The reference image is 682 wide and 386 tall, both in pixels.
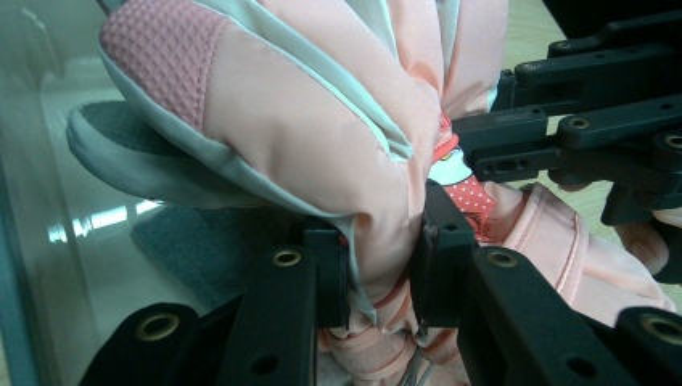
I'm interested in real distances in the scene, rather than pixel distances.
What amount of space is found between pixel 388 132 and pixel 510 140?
4.9cm

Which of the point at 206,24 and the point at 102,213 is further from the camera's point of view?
the point at 102,213

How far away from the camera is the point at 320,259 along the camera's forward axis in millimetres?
80

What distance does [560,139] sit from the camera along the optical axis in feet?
0.353

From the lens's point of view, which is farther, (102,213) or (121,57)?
(102,213)

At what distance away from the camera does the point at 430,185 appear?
0.309 feet

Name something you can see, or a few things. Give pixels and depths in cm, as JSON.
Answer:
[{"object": "glove", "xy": [306, 121], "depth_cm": 6.7}]

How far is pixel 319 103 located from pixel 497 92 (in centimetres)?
9.0

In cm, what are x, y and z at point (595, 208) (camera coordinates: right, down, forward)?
(29.5, 1.7, 40.2)

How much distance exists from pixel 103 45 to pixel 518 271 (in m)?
0.088

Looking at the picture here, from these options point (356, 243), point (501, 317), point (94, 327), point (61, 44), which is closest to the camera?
point (501, 317)

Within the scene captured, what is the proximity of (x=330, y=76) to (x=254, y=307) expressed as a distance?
1.81 inches

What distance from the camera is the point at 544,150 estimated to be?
10.9 centimetres

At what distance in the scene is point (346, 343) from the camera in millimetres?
98

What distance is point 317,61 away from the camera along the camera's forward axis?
6.9 cm

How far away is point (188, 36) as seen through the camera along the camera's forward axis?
0.062 metres

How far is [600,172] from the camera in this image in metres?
0.100

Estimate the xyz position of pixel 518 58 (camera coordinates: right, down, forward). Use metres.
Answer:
(0.244, -0.185, 0.477)
